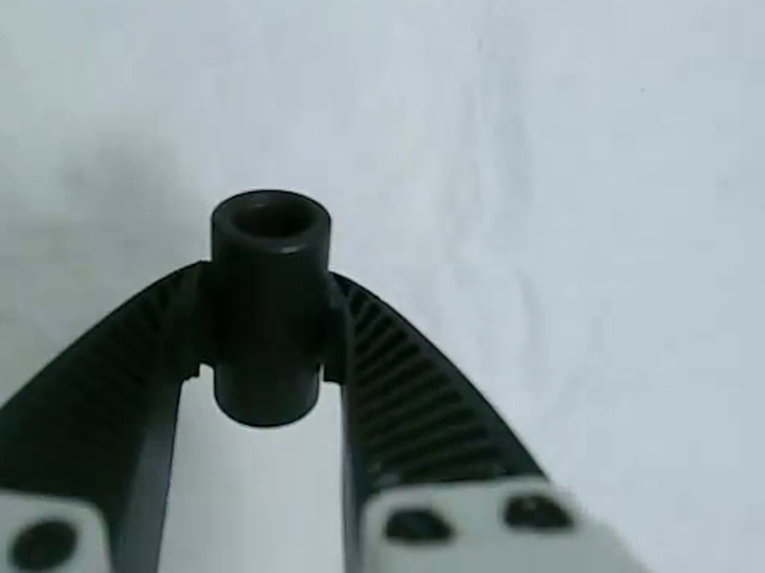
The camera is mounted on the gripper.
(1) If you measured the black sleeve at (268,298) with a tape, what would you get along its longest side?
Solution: 4.3 cm
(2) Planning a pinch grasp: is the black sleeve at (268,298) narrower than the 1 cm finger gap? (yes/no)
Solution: no
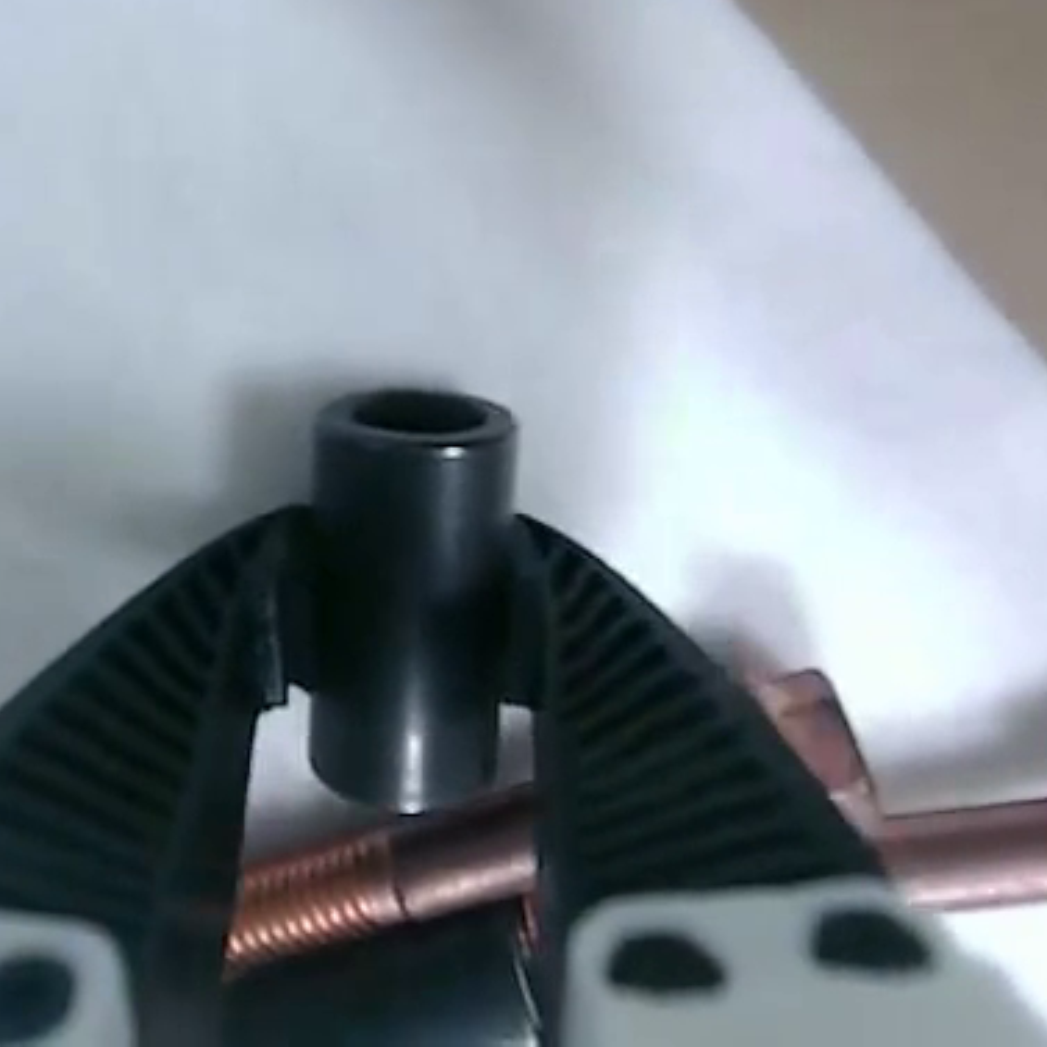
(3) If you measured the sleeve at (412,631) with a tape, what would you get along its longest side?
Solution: 4.3 cm
